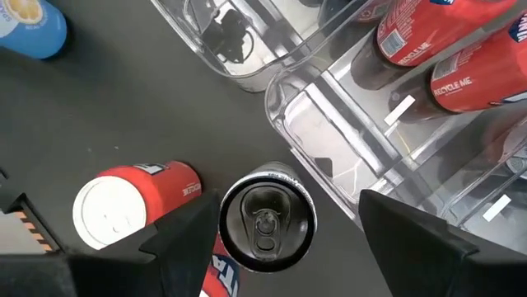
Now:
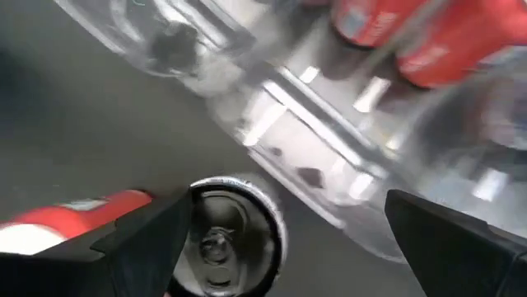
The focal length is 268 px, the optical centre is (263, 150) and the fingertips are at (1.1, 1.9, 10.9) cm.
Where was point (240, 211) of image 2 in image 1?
[286, 199]
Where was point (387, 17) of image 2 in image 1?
[424, 46]
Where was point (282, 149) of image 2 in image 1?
[312, 146]
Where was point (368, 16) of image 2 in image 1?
[407, 42]
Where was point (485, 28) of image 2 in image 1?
[510, 71]
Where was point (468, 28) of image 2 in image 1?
[495, 70]
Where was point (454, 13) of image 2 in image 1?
[484, 53]
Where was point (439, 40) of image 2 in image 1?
[469, 73]
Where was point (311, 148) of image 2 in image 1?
[338, 149]
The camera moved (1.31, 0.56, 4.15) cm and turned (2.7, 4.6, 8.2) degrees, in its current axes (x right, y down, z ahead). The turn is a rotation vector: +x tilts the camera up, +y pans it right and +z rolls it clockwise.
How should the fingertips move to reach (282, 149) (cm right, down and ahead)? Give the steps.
Match in image 1: (312, 146)
Lens distortion: small
Without the rotation = (312, 146) rotated by (-2.7, -4.6, -8.2) degrees = (290, 153)
Parallax in x = 290 - 282 = 8 px, too small to triangulate
Depth by eye ≈ 26.8 cm
Right of the camera = (x - centre x) * depth / focal length = (282 - 263) * 26.8 / 268 = 1.9 cm
Down from the camera = (y - centre y) * depth / focal length = (149 - 150) * 26.8 / 268 = -0.1 cm
Offset = (right, down, depth) - fingertips = (1.9, -0.1, 26.8) - (1.1, 1.9, 10.9) = (0.8, -2.0, 15.9) cm
Would the fingertips close on that exact spot? no
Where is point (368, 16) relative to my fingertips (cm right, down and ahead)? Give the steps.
Match in image 1: (407, 42)
Lens distortion: small
Without the rotation = (407, 42) rotated by (-2.7, -4.6, -8.2) degrees = (363, 43)
Parallax in y = 43 - 16 = 27 px
Pixels from centre = 43 - 150 = -107 px
Depth = (focal length * move down - pixels from centre * move ahead) / parallax = (268 * 0.56 - (-107) * 4.15) / 27 = (150.08 - (-444.05)) / 27 = 594.13 / 27 = 22.0 cm
Right of the camera = (x - centre x) * depth / focal length = (368 - 263) * 22.0 / 268 = 8.6 cm
Down from the camera = (y - centre y) * depth / focal length = (16 - 150) * 22.0 / 268 = -11.0 cm
Offset = (right, down, depth) - fingertips = (8.6, -11.0, 22.0) - (1.1, 1.9, 10.9) = (7.5, -12.9, 11.1) cm
Would the fingertips close on that exact spot? no
